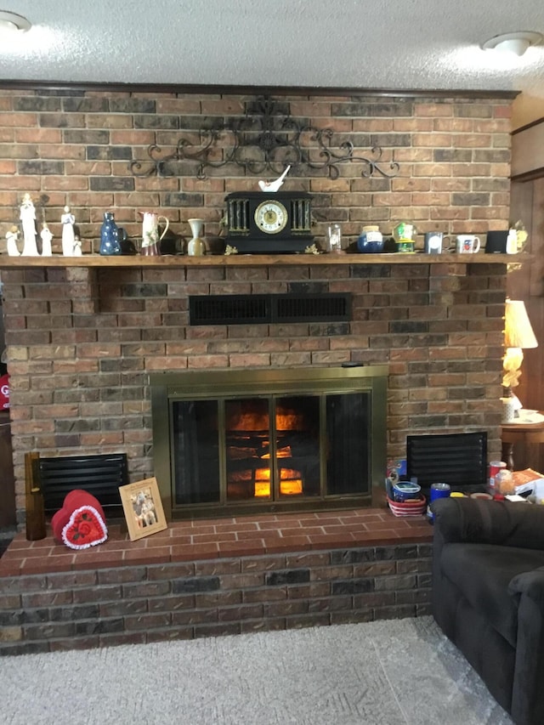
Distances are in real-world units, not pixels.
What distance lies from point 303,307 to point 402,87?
3.65 ft

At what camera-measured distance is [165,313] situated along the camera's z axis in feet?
9.32

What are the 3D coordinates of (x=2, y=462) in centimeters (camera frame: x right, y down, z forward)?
(-133, 49, 295)

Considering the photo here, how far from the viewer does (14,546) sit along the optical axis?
2.63m

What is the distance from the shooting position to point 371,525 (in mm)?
2822

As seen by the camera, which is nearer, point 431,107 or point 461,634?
point 461,634

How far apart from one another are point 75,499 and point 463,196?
91.8 inches

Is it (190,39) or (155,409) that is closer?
(190,39)

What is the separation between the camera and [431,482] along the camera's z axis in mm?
3086

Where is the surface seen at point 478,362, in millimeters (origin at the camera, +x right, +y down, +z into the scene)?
(1058, 0, 3057)

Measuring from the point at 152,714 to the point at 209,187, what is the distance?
217cm

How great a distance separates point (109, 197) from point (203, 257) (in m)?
0.59

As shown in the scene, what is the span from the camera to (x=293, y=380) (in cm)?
293

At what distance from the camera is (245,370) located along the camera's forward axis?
2904 millimetres

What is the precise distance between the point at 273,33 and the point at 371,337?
1.43m

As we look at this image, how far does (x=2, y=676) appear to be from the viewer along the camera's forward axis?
2.30 meters

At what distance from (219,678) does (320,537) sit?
0.73 metres

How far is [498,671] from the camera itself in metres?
1.99

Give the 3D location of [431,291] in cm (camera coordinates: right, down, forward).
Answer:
(79, -35, 296)

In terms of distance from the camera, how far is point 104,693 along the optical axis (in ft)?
7.16

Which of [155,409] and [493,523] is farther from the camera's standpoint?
[155,409]
